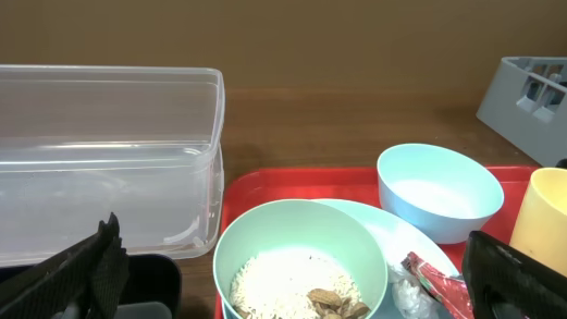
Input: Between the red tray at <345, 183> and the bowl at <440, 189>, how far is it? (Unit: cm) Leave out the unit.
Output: 10.7
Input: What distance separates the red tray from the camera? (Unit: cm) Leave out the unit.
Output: 39.7
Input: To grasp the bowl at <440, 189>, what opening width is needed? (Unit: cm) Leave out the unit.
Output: 11.6
